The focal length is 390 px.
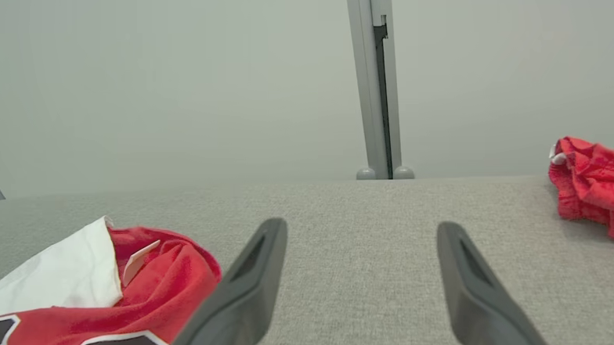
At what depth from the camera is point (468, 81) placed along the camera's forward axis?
60.5cm

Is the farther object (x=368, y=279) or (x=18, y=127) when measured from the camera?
(x=18, y=127)

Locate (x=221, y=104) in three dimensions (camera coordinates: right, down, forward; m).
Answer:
(-0.156, -0.125, 0.761)

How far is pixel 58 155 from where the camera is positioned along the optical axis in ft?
3.129

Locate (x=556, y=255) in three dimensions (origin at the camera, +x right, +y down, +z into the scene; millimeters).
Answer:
(177, 58, 246)

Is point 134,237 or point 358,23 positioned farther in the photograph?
point 358,23

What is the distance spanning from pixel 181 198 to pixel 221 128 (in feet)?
1.074

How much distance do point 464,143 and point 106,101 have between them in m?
0.704

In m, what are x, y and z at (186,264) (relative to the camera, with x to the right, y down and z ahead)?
(-0.078, 0.060, 0.260)

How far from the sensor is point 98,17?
0.767m

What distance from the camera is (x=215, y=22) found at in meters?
0.698

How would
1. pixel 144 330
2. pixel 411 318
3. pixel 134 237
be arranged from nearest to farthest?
pixel 144 330 < pixel 411 318 < pixel 134 237

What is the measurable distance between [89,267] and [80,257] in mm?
18

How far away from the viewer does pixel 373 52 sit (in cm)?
64.6

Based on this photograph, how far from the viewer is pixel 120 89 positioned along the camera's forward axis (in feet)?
2.691

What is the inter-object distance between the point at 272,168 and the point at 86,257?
0.505 meters

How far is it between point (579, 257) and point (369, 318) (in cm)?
15.7

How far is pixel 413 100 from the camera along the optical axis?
2.125 feet

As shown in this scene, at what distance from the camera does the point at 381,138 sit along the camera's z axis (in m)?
0.696

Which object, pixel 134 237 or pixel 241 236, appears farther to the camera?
pixel 241 236

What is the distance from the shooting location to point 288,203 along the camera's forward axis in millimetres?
401

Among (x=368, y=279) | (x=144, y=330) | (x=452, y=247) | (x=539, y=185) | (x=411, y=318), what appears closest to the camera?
(x=452, y=247)

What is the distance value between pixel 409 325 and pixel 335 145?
20.77 inches
